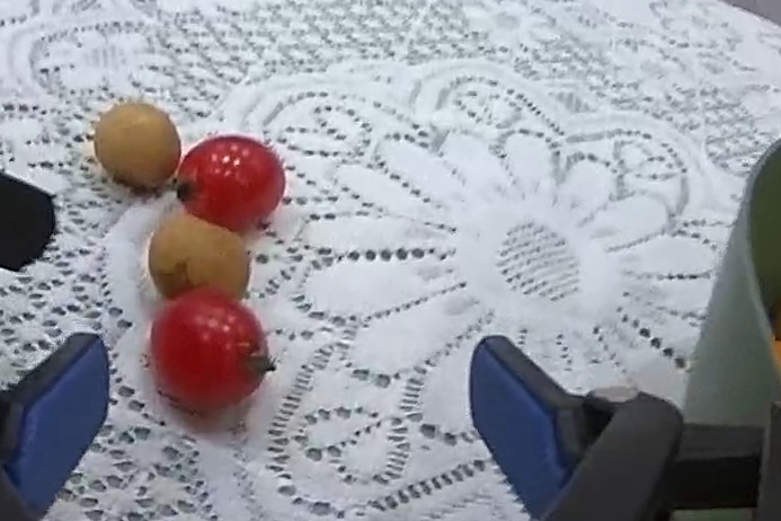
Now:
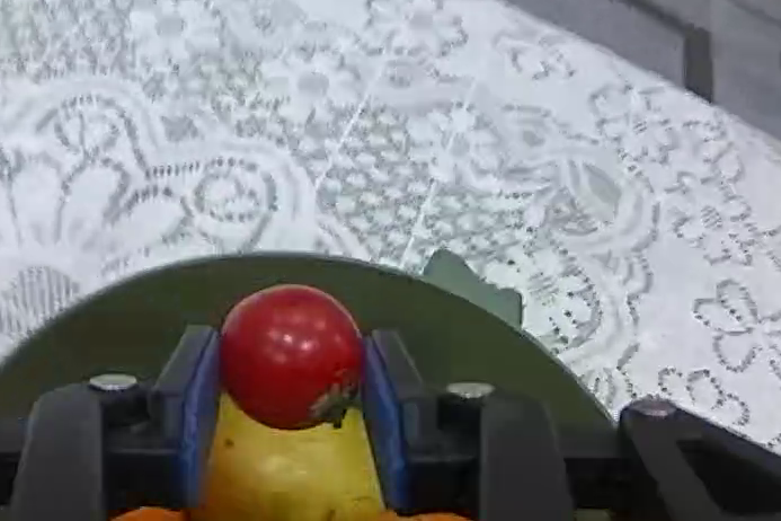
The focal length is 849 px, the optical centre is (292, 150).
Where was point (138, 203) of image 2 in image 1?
[573, 166]
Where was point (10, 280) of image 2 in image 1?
[501, 238]
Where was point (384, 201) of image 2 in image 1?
hidden
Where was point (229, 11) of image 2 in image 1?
[549, 10]
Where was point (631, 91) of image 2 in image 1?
out of view
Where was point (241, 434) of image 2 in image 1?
out of view
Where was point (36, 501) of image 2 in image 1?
on the gripper
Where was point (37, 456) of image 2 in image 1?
on the gripper
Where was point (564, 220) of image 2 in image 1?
out of view
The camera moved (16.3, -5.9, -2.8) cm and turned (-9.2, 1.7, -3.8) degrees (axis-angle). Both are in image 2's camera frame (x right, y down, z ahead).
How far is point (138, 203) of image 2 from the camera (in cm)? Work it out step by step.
Same point in image 1: (573, 166)
Lens distortion: too large to triangulate
Depth ≈ 34.4 cm
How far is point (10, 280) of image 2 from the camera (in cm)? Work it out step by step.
Same point in image 1: (501, 238)
Lens distortion: too large to triangulate
Depth ≈ 30.4 cm
